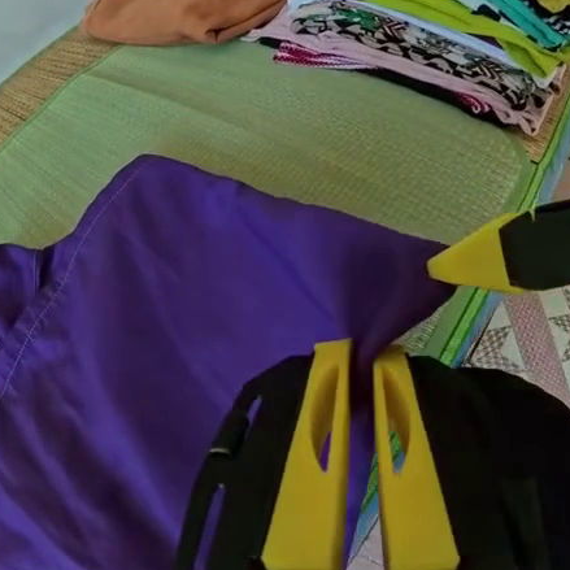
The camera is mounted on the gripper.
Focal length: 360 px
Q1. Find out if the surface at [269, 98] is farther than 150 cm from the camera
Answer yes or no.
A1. No

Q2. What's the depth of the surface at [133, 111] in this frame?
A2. Maybe 78.0 cm.

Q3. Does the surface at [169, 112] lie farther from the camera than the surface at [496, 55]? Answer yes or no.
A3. Yes

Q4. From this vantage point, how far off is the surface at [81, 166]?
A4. 72.9 cm or so.

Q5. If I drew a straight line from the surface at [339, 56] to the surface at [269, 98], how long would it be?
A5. 20.4 cm or so.

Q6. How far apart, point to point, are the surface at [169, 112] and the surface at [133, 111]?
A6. roughly 9.8 cm

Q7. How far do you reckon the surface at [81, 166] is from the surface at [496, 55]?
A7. Roughly 87.7 cm in a straight line.

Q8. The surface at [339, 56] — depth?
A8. Maybe 78.2 cm.

